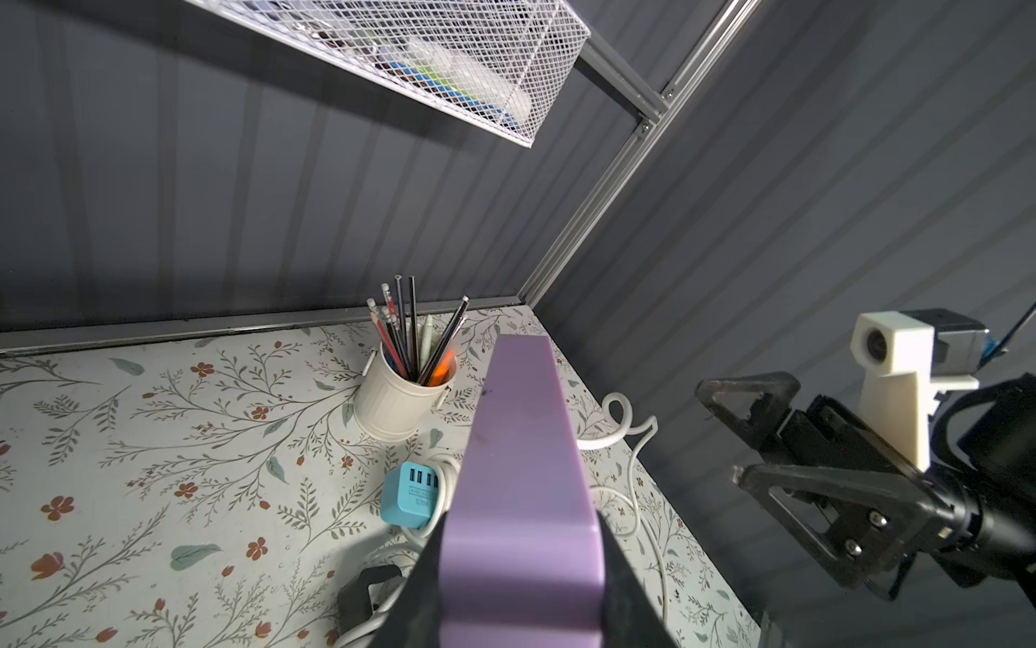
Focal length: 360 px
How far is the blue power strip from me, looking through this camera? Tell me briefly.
The blue power strip sits 369 millimetres from the camera.
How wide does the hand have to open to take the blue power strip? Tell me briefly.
In reality, the blue power strip is 56 millimetres wide.
